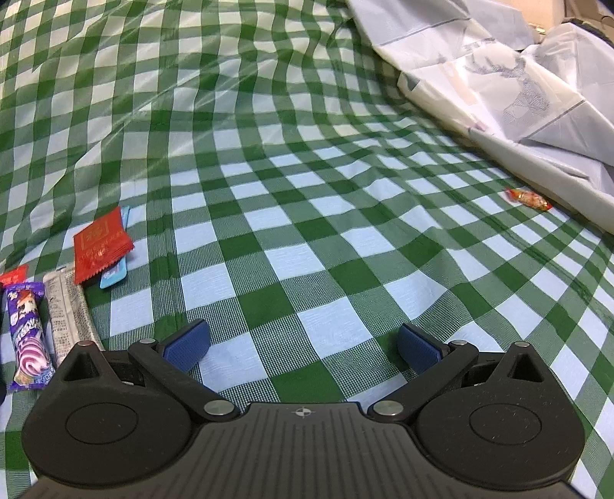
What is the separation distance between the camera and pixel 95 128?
0.788 ft

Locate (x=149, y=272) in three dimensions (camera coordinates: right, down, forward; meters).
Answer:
(-0.104, 0.011, 0.173)

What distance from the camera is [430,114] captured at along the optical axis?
439 millimetres

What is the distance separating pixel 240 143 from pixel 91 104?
0.203 meters

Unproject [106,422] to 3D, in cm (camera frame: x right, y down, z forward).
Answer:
(-4.2, 3.5, 4.2)

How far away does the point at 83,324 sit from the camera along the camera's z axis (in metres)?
0.127

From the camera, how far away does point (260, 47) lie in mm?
331

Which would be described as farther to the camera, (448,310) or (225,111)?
(225,111)

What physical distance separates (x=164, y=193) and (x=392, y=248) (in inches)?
8.50

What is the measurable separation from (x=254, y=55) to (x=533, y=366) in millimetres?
435

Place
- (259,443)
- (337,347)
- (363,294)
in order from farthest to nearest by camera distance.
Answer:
(363,294) → (337,347) → (259,443)

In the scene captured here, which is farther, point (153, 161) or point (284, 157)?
point (284, 157)

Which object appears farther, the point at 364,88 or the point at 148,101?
the point at 364,88

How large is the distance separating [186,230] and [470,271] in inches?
8.34

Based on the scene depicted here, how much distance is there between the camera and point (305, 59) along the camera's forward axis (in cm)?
37.1

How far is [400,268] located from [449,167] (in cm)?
23.0

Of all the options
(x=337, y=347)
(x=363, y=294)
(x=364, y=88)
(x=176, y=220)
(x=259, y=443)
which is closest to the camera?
(x=259, y=443)

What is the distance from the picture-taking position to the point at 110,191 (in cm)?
24.6

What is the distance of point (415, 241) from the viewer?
0.656 ft

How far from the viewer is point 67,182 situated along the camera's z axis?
0.686 ft

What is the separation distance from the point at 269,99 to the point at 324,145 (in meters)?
0.101

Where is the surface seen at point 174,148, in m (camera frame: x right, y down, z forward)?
(-0.150, -0.125, 0.291)

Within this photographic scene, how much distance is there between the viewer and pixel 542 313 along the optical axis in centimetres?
14.2
